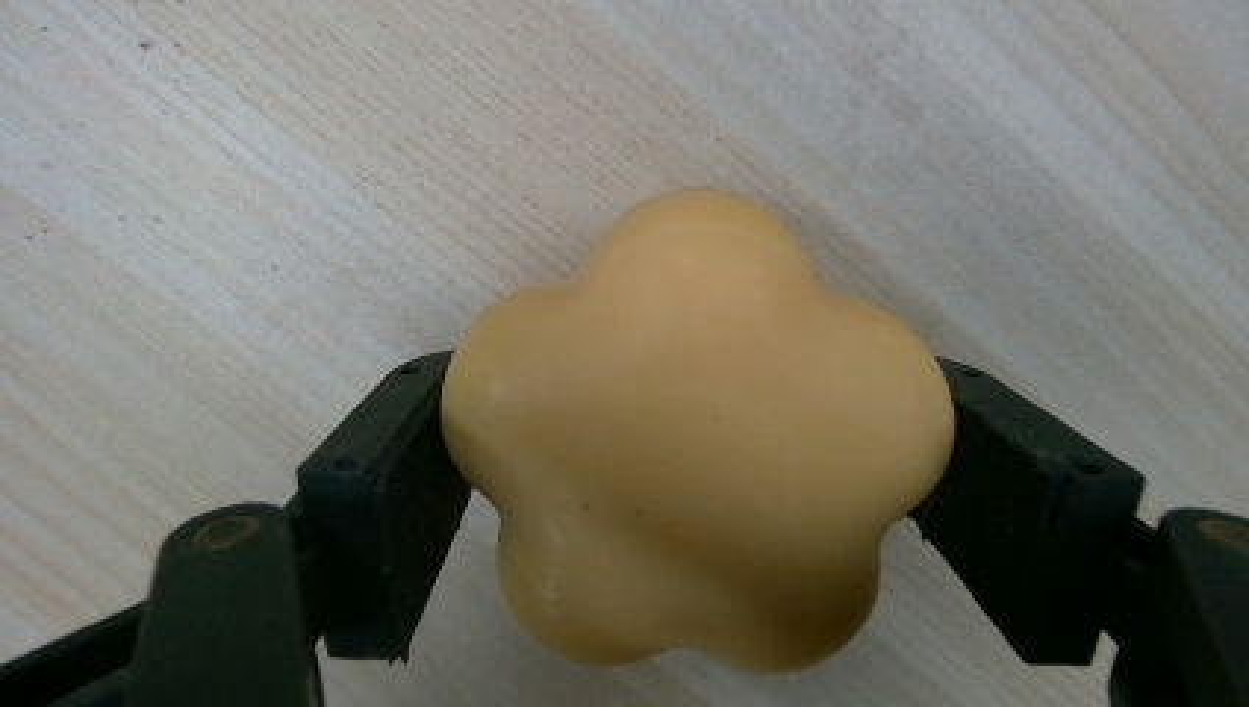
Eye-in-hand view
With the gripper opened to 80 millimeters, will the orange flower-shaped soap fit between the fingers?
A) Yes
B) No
A) Yes
